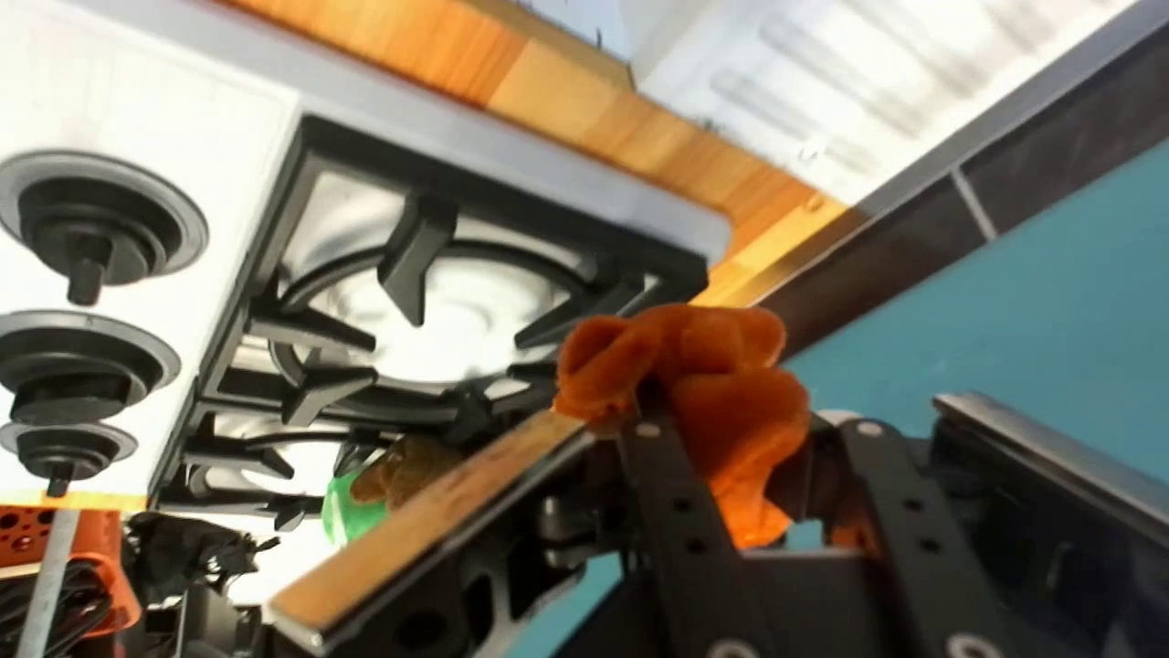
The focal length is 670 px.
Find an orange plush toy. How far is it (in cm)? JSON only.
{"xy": [734, 402], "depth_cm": 13.4}
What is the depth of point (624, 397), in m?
0.14
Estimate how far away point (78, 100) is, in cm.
14.9
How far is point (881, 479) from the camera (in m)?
0.10
